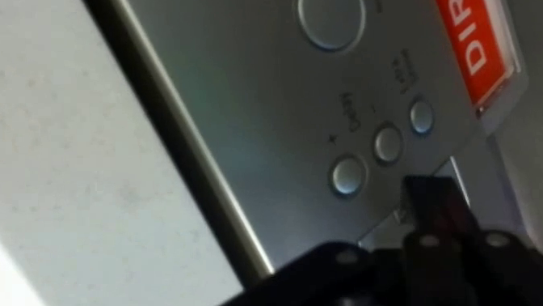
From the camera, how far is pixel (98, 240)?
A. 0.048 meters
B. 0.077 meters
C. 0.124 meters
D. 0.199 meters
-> C
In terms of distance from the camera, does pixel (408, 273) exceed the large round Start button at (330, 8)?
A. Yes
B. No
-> B
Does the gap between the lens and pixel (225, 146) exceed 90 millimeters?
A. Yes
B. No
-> A
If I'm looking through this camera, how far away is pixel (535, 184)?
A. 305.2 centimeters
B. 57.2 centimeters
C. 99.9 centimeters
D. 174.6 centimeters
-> C
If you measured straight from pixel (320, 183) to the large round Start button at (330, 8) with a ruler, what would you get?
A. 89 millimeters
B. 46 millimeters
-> B
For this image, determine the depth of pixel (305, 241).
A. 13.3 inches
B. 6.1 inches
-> B
